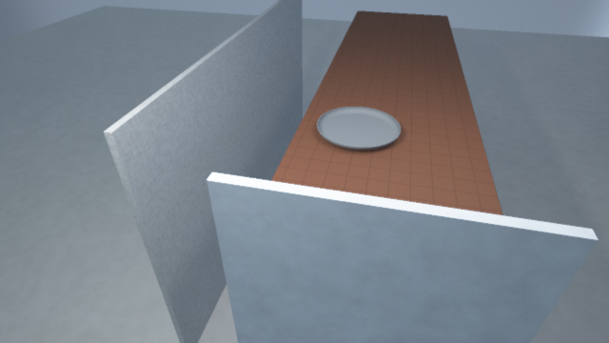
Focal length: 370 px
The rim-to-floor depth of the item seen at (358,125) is 1.6 cm.
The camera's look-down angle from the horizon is 36°.
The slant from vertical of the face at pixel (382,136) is 90°.
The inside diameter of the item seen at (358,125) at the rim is 22.8 cm.
